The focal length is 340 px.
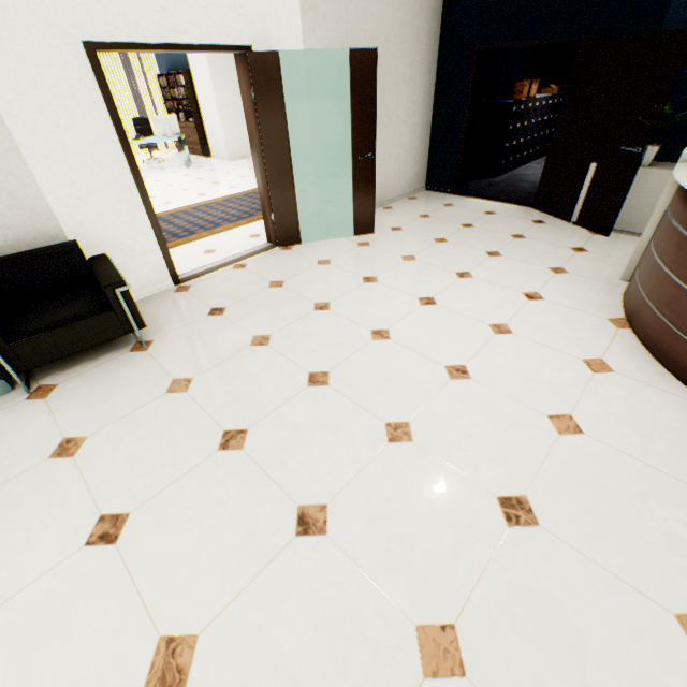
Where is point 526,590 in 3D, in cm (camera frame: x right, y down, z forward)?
(80, 108, 150)

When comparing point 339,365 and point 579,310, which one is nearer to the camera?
point 339,365

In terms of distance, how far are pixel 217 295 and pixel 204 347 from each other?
929 mm

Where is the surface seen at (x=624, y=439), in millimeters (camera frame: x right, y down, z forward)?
(1705, 583, 2086)

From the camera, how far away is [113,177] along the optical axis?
3.15 metres

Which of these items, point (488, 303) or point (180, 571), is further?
point (488, 303)

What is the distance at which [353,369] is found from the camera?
2689 mm

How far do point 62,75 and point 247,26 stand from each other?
1823 mm

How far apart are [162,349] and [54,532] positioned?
5.04ft

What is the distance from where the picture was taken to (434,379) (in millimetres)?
2566

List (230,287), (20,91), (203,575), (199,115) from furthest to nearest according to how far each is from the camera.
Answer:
(199,115), (230,287), (20,91), (203,575)

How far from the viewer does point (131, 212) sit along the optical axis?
337cm

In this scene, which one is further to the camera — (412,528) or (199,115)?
(199,115)

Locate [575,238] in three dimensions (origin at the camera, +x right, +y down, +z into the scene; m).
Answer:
(3.09, -1.39, 4.57)

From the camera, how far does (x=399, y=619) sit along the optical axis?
4.72ft

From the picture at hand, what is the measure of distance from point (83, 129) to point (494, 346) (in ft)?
12.7

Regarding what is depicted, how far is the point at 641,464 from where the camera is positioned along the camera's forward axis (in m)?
1.95

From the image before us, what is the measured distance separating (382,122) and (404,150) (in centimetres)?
77

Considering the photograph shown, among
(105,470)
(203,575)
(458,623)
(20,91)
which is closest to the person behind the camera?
(458,623)

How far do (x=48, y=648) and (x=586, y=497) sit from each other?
101 inches

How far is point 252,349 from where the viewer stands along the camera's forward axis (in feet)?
9.68

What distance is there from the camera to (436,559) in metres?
1.61

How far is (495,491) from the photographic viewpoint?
186 centimetres
